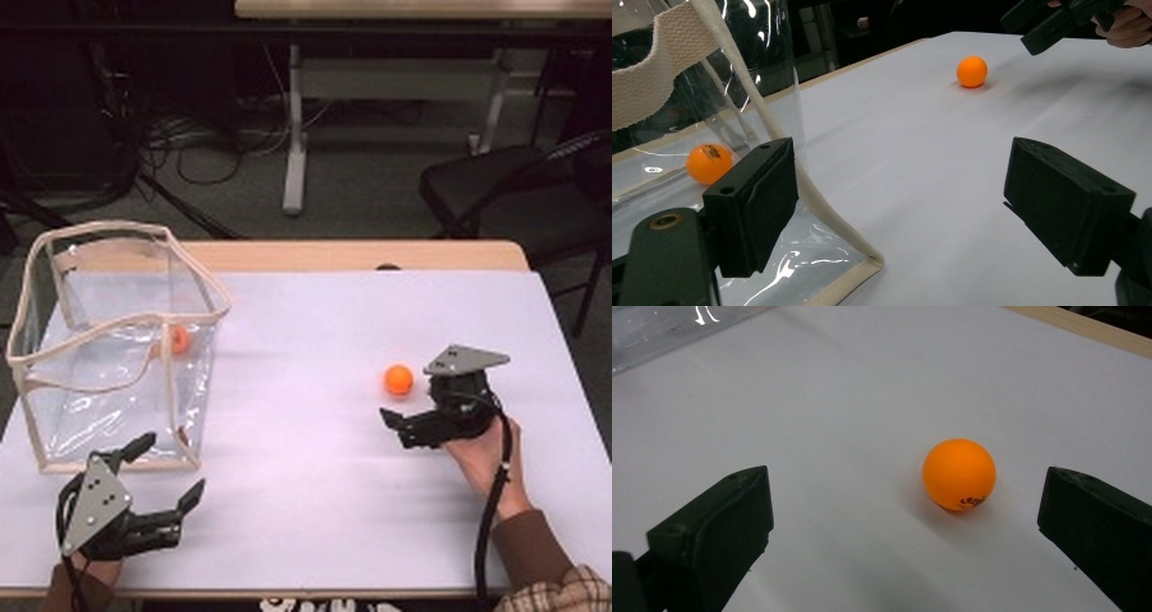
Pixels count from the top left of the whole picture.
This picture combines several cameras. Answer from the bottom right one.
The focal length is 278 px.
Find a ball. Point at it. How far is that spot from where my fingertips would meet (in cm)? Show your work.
Where the fingertips would meet: at (903, 475), depth ~ 11.2 cm
Ball: at (959, 473), depth ~ 13.8 cm
Ahead = object depth - fingertip depth = 13.8 - 11.2 = 2.6 cm
Right of the fingertips ~ 3.0 cm
Down from the fingertips ~ 0.1 cm
Distance = sqrt(ahead**2 + right**2 + down**2) = sqrt(2.6**2 + 3.0**2 + 0.1**2) = 4.0 cm
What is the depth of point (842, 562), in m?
0.146
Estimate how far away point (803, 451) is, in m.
0.188
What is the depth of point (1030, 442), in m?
0.194
